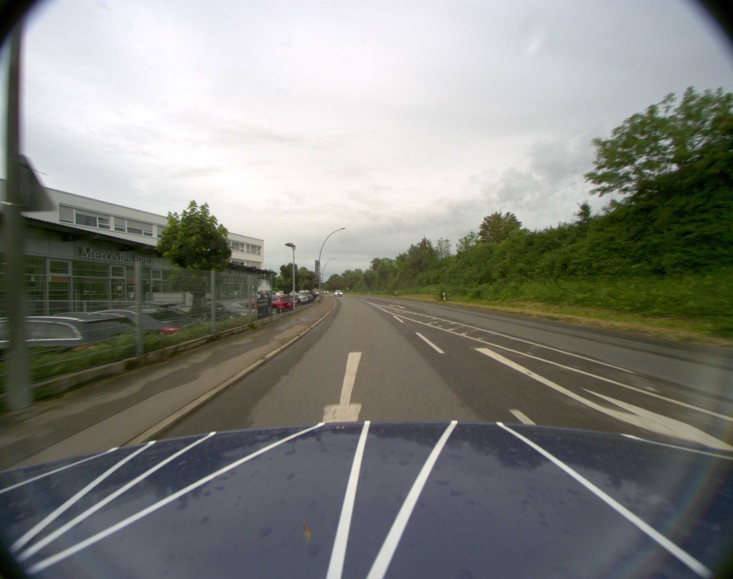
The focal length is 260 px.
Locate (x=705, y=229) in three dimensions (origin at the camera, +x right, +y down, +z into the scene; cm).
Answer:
(1206, -223, 920)

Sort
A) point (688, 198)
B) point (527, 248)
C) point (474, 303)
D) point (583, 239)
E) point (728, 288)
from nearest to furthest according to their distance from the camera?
point (728, 288), point (688, 198), point (583, 239), point (527, 248), point (474, 303)

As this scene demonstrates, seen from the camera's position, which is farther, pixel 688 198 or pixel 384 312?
pixel 384 312

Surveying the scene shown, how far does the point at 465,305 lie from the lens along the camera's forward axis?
2106cm

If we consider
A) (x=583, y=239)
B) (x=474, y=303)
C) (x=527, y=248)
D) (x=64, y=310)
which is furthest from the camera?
(x=474, y=303)

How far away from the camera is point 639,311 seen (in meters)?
9.45

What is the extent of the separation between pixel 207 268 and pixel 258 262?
38868 mm

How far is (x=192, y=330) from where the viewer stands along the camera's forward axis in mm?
7472

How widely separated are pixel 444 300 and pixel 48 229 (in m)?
27.9

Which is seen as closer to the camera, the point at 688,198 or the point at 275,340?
the point at 275,340

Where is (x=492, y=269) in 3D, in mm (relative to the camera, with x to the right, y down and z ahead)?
(11029, -2068, 22740)

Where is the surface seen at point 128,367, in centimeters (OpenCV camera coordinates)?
(-460, 144, 495)

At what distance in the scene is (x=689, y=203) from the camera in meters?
9.77

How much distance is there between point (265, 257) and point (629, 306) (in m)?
48.5

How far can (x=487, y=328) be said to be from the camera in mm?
10528

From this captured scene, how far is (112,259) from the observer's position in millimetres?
17298

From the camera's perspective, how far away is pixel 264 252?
4797 cm

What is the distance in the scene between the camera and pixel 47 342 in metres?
3.75

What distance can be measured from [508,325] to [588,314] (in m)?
3.77

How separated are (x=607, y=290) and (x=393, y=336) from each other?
10386 millimetres

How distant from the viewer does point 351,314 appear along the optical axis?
59.0 feet

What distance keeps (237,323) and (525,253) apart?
65.0 ft
